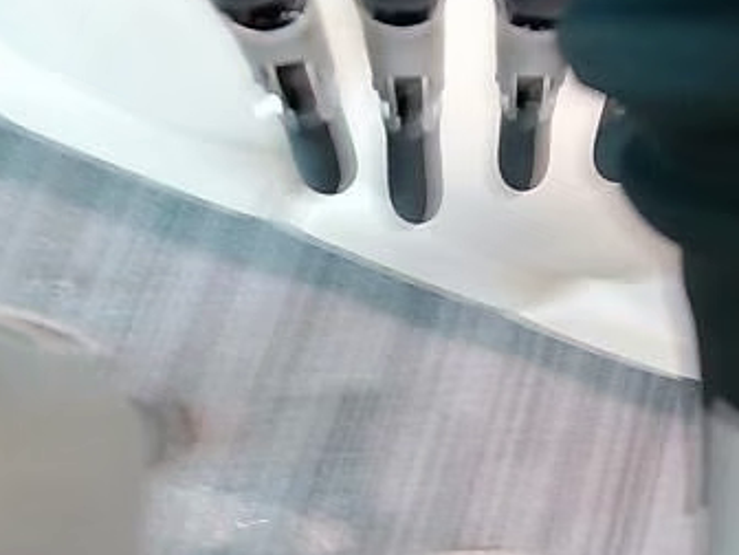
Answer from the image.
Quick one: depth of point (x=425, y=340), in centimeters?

Roughly 61.0 centimeters.

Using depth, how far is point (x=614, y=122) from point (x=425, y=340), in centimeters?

Somewhere around 55.6 centimeters.

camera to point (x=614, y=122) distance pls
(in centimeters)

Close to 6.0 centimeters.

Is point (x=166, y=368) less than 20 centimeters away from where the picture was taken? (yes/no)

no

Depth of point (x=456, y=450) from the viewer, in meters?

Around 0.600 meters.

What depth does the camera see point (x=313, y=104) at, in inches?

About 7.3 inches from the camera.

